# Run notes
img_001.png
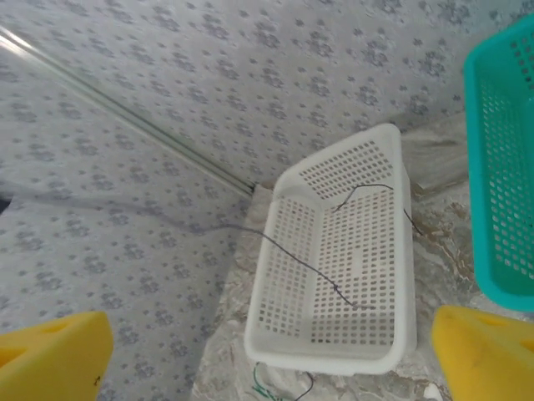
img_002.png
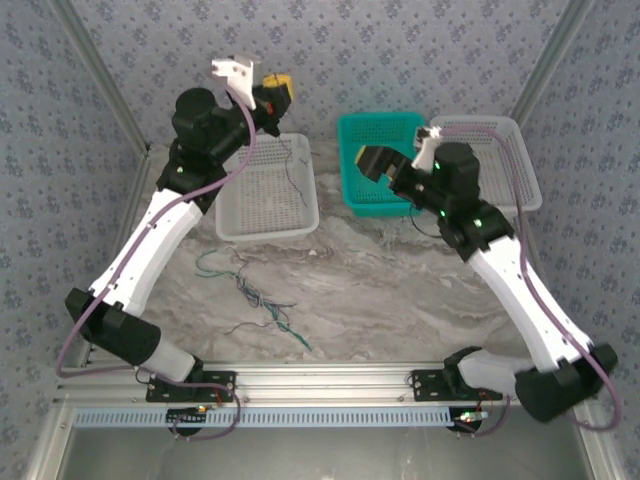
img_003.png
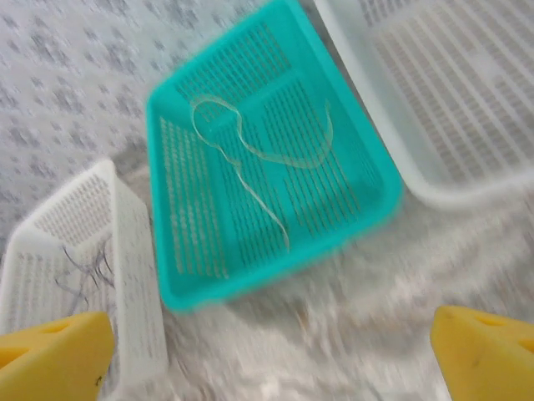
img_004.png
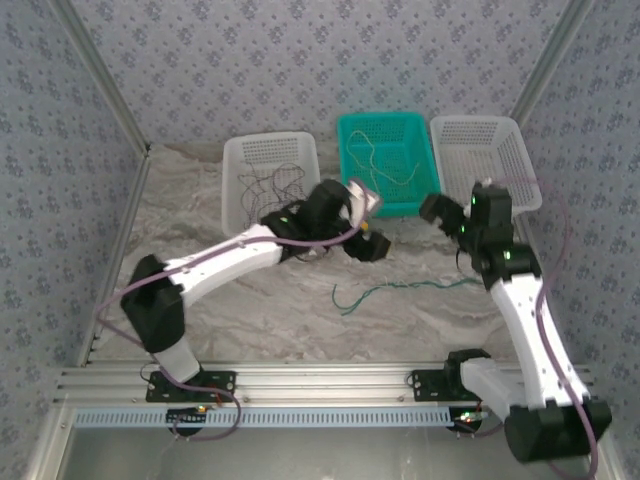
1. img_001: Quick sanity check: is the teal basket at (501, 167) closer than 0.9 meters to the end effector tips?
Yes.
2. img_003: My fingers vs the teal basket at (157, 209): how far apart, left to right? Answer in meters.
Left 0.133 meters.
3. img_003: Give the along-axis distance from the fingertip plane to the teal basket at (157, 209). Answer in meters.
~0.281 meters.
